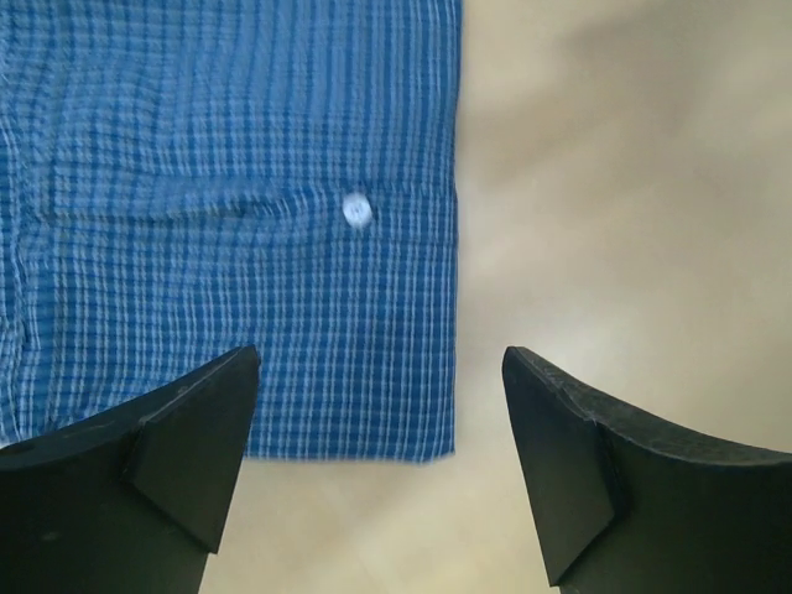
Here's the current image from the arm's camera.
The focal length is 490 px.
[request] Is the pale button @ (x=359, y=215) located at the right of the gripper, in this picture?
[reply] No
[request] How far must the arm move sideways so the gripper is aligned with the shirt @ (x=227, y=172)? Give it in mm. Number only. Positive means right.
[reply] -77
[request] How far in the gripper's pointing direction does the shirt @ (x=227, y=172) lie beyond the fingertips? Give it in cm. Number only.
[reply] 11.4
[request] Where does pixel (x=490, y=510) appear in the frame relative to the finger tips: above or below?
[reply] Below
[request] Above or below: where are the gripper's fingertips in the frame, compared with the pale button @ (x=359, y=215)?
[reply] Below
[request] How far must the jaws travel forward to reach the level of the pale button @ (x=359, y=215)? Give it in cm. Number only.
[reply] 9.2
